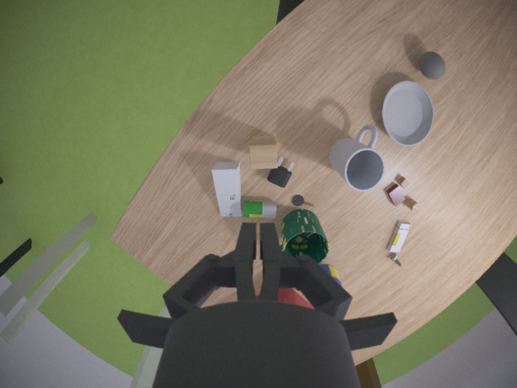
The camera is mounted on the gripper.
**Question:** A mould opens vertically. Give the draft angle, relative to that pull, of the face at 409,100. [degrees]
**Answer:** 90 degrees

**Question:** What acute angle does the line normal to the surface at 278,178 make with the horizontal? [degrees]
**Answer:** 89 degrees

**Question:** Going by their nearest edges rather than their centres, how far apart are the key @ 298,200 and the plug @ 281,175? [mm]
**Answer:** 32 millimetres

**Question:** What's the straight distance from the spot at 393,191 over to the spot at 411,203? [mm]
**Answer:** 61 millimetres

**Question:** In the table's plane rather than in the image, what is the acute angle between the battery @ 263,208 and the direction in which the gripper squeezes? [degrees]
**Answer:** 1 degree

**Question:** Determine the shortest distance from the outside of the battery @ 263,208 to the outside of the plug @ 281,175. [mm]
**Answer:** 33 millimetres

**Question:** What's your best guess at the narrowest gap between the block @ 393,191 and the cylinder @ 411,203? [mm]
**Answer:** 20 millimetres

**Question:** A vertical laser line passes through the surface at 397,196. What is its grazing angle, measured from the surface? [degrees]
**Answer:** 89 degrees

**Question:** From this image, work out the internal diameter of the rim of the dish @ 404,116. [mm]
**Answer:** 120 millimetres

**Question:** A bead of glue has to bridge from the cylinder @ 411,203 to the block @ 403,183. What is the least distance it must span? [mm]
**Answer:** 43 millimetres

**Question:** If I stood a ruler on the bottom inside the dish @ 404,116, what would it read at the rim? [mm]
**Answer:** 19 millimetres

